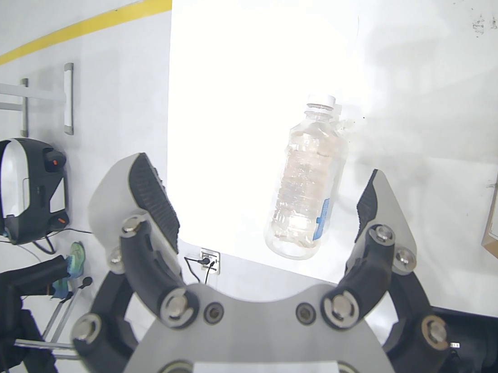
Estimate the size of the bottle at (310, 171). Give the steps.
Physical size ≈ 21.3 cm
Edge pixels: (289, 257), (329, 95)
Size in the image = √((329 - 289)² + (257 - 95)²) = 167 px
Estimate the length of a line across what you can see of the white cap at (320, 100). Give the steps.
Physical size ≈ 3.3 cm
Edge pixels: (307, 98), (335, 103)
Size in the image = √((335 - 307)² + (103 - 98)²) = 28 px
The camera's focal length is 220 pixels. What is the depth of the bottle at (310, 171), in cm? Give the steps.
Distance from the camera = focal length × physical size / size in the image = 220 × 21.3 / 167 = 28.1 cm
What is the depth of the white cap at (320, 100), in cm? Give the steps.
Distance from the camera = focal length × physical size / size in the image = 220 × 3.3 / 28 = 25.9 cm
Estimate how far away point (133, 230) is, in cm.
8.1
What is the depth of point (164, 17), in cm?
109.2
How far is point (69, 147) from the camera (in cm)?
143.2
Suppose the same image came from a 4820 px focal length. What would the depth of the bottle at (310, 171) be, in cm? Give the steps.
Distance from the camera = focal length × physical size / size in the image = 4820 × 21.3 / 167 = 614.8 cm
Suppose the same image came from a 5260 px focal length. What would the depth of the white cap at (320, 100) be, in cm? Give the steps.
Distance from the camera = focal length × physical size / size in the image = 5260 × 3.3 / 28 = 619.9 cm
